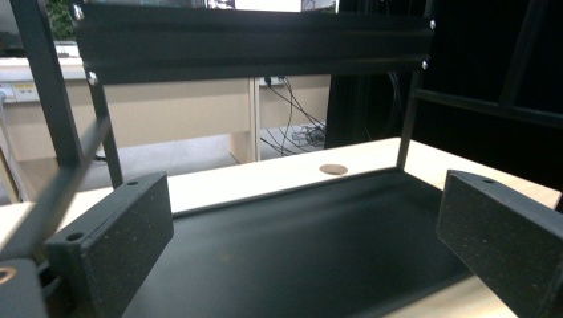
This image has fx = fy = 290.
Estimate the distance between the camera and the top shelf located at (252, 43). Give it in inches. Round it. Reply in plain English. About 10 in from the camera.
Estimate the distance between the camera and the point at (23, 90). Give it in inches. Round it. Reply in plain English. About 47 in from the camera.
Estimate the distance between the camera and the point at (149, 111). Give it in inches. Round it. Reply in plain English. About 55 in from the camera.
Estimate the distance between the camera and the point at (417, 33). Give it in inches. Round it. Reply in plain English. About 13 in from the camera.
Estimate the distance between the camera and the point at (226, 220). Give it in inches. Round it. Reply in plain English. About 12 in from the camera.
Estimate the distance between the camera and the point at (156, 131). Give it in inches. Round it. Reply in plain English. About 57 in from the camera.
